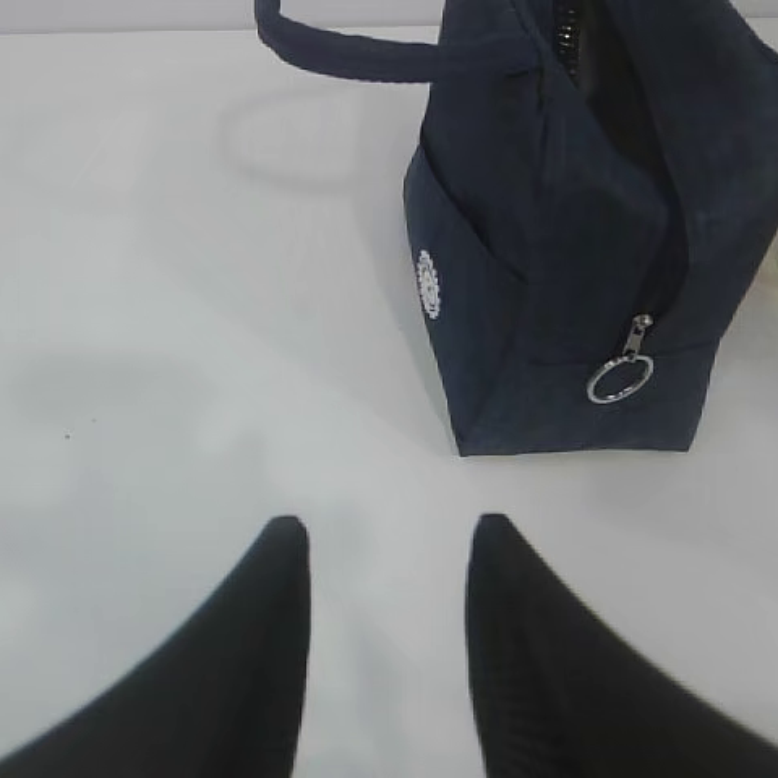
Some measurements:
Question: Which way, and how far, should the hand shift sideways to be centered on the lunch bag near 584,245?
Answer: 7.9 cm to the right

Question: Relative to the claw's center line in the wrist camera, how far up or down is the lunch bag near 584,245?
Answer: 0.3 cm up

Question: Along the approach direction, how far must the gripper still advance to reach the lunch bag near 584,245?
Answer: 20.8 cm

